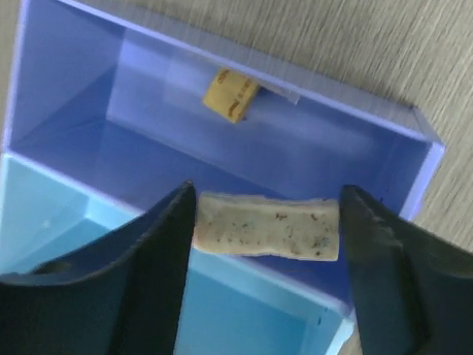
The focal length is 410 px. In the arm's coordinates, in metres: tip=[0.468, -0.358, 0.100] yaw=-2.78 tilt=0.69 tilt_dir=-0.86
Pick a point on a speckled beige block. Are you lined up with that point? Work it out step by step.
Speckled beige block: pixel (260, 226)
Spot straight below the gripper: (272, 189)
Gap right in the picture ≈ -0.002 m
Gap up in the picture ≈ -0.010 m
Picture right, in the arm's axes = (cos(yaw), sin(yaw)) = (cos(-2.78), sin(-2.78)) = (-0.935, -0.354)
Picture up, in the arm's axes = (-sin(yaw), cos(yaw)) = (0.354, -0.935)
Move = gap right × picture right + gap up × picture up = -0.002 × (-0.935, -0.354) + (-0.010) × (0.354, -0.935) = (-0.002, 0.010) m
New position = tip + move = (0.468, -0.358) + (-0.002, 0.010) = (0.466, -0.348) m
Length of the move = √((-0.002)² + 0.010²) = 0.010 m
Lined up (within 0.02 m)? 0.010 < 0.02, so yes
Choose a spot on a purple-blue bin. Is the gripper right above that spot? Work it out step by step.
Purple-blue bin: pixel (59, 70)
Spot straight below the gripper: (272, 189)
Gap right in the picture ≈ -0.105 m
Gap up in the picture ≈ 0.041 m
Picture right, in the arm's axes = (cos(yaw), sin(yaw)) = (cos(-2.78), sin(-2.78)) = (-0.935, -0.354)
Picture up, in the arm's axes = (-sin(yaw), cos(yaw)) = (0.354, -0.935)
Move = gap right × picture right + gap up × picture up = -0.105 × (-0.935, -0.354) + 0.041 × (0.354, -0.935) = (0.113, -0.001) m
New position = tip + move = (0.468, -0.358) + (0.113, -0.001) = (0.581, -0.359) m
Length of the move = √(0.113² + (-0.001)²) = 0.113 m
Lined up (within 0.02 m)? 0.113 ≥ 0.02, so no
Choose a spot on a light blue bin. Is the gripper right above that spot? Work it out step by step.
Light blue bin: pixel (249, 328)
Spot straight below the gripper: (272, 189)
Gap right in the picture ≈ -0.028 m
Gap up in the picture ≈ -0.104 m
Picture right, in the arm's axes = (cos(yaw), sin(yaw)) = (cos(-2.78), sin(-2.78)) = (-0.935, -0.354)
Picture up, in the arm's axes = (-sin(yaw), cos(yaw)) = (0.354, -0.935)
Move = gap right × picture right + gap up × picture up = -0.028 × (-0.935, -0.354) + (-0.104) × (0.354, -0.935) = (-0.011, 0.107) m
New position = tip + move = (0.468, -0.358) + (-0.011, 0.107) = (0.457, -0.251) m
Length of the move = √((-0.011)² + 0.107²) = 0.108 m
Lined up (within 0.02 m)? 0.108 ≥ 0.02, so no
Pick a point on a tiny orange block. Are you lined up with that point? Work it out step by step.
Tiny orange block: pixel (231, 94)
Spot straight below the gripper: (272, 189)
Gap right in the picture ≈ -0.038 m
Gap up in the picture ≈ 0.027 m
Picture right, in the arm's axes = (cos(yaw), sin(yaw)) = (cos(-2.78), sin(-2.78)) = (-0.935, -0.354)
Picture up, in the arm's axes = (-sin(yaw), cos(yaw)) = (0.354, -0.935)
Move = gap right × picture right + gap up × picture up = -0.038 × (-0.935, -0.354) + 0.027 × (0.354, -0.935) = (0.045, -0.012) m
New position = tip + move = (0.468, -0.358) + (0.045, -0.012) = (0.513, -0.370) m
Length of the move = √(0.045² + (-0.012)²) = 0.047 m
Lined up (within 0.02 m)? 0.047 ≥ 0.02, so no
